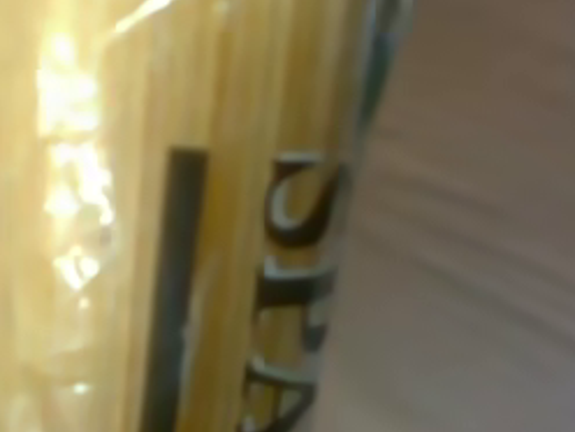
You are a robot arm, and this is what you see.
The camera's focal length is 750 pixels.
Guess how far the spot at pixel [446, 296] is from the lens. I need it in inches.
16.5 in.

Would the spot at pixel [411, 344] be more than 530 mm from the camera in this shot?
No.

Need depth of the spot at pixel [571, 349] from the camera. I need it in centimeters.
39.5 cm.

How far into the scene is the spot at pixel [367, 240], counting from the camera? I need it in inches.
17.4 in.

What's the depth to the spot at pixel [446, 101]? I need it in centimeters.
45.6 cm.

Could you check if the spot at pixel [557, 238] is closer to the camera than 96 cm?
Yes.

